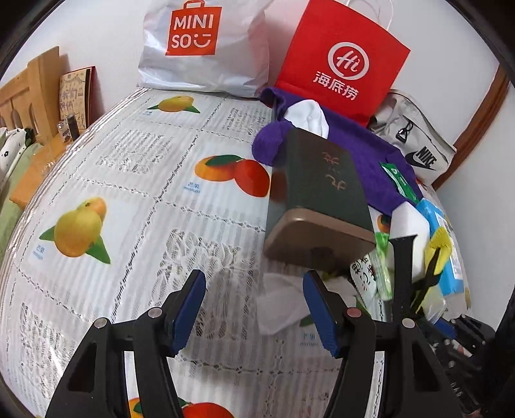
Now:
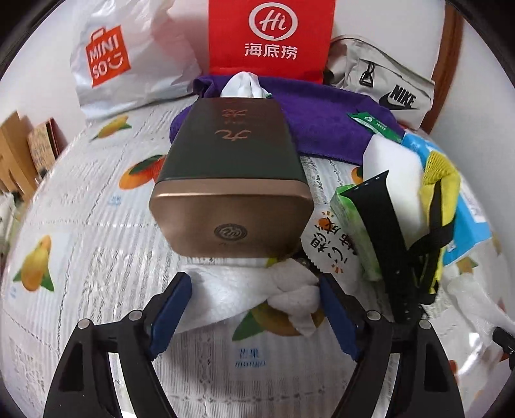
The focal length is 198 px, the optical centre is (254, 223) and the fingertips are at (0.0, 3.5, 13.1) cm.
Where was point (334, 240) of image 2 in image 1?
[365, 267]
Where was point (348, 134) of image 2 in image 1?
[385, 190]
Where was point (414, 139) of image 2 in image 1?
[427, 205]
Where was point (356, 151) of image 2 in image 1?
[385, 203]
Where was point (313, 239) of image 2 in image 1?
[353, 264]
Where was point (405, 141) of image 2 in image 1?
[420, 205]
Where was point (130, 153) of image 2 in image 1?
[203, 142]
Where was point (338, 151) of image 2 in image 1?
[374, 200]
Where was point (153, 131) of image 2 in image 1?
[224, 126]
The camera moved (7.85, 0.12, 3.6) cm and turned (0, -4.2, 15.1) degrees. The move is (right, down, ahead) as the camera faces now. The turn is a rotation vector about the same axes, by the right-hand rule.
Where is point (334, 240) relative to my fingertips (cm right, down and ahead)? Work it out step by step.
In image 1: (365, 267)
Lens distortion: too large to triangulate
Estimated depth ≈ 13.7 cm
Right of the camera ≈ 5.9 cm
Down from the camera ≈ 1.2 cm
From the fingertips = (right, down, depth) - fingertips = (5.9, 1.2, 13.7) - (0.0, 3.5, 13.1) = (5.9, -2.3, 0.6) cm
If I closed now, would that point be between the fingertips? no
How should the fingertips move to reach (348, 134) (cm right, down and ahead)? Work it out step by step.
In image 1: (385, 190)
Lens distortion: too large to triangulate
Estimated depth ≈ 18.2 cm
Right of the camera ≈ 10.2 cm
Down from the camera ≈ -9.7 cm
From the fingertips = (right, down, depth) - fingertips = (10.2, -9.7, 18.2) - (0.0, 3.5, 13.1) = (10.2, -13.2, 5.1) cm
If I closed now, would that point be between the fingertips? no
